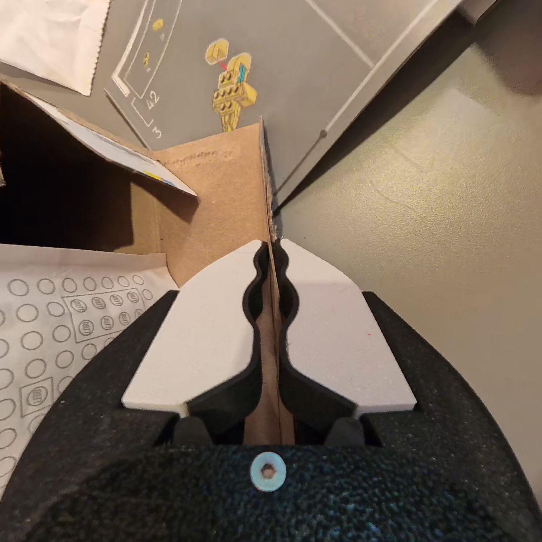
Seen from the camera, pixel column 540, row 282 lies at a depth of 12.3 cm.
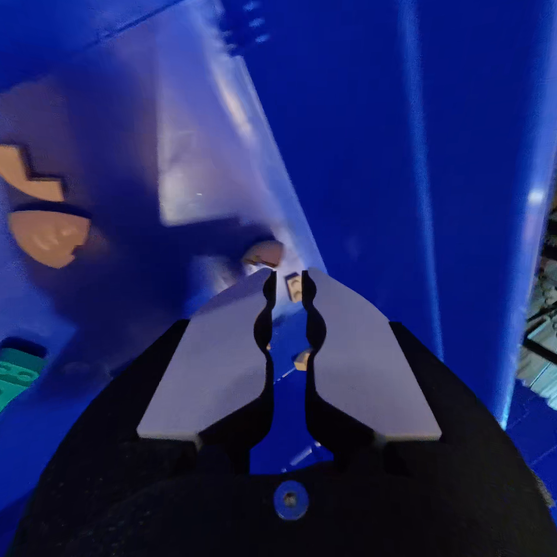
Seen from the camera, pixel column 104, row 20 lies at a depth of 9.3 cm.
